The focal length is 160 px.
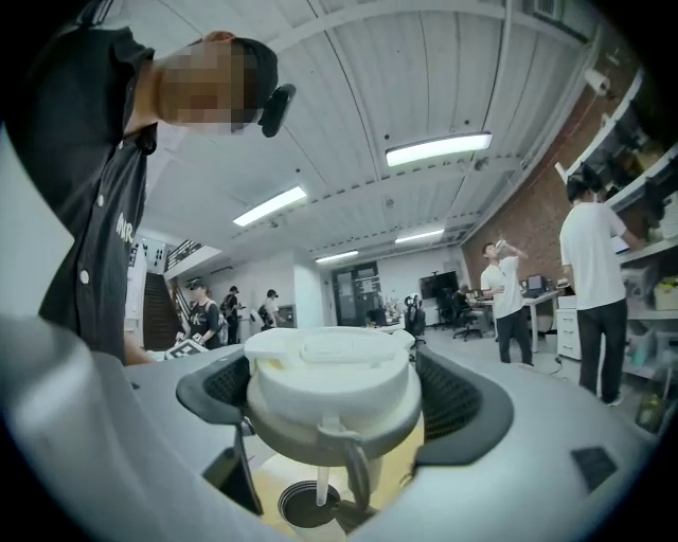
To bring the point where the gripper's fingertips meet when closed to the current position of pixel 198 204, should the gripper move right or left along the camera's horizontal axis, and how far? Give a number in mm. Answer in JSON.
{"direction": "left", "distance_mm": 2286}

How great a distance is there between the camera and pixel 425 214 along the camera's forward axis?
335.0 cm

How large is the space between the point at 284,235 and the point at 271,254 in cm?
112.4

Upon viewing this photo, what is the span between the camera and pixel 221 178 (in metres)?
1.784

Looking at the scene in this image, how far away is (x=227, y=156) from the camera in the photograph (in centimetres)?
148.9

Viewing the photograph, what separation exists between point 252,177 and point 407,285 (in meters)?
4.858

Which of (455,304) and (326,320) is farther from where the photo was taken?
(326,320)

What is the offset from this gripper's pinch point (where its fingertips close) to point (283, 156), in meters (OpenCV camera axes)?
(-0.632, -1.420, 1.586)

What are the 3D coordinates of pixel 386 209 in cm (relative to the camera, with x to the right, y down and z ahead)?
(102.0, -119.3, 308.5)

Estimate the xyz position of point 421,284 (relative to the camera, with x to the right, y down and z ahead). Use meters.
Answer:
(2.710, 0.521, 4.767)

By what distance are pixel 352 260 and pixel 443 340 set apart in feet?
11.708

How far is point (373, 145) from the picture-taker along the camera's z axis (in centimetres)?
167.7

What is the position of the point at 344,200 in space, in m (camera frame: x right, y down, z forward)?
(0.149, -1.111, 2.544)

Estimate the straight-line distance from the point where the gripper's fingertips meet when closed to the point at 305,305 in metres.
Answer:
4.446

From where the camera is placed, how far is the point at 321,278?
18.206ft

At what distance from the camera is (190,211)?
2.199 meters

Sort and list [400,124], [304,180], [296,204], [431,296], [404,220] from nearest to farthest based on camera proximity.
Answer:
1. [400,124]
2. [304,180]
3. [296,204]
4. [404,220]
5. [431,296]

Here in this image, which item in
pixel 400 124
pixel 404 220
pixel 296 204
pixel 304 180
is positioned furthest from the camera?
pixel 404 220

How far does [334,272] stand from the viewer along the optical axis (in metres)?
5.789

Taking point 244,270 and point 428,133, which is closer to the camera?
point 428,133

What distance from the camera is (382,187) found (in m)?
2.305

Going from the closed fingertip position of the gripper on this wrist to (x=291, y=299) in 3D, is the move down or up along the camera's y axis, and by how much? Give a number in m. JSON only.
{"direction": "down", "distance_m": 0.756}

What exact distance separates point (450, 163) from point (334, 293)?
4.820m

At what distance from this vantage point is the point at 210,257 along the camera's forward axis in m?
4.015

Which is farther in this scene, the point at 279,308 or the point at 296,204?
the point at 279,308

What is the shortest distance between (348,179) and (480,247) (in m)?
3.929

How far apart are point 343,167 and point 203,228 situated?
3.012m
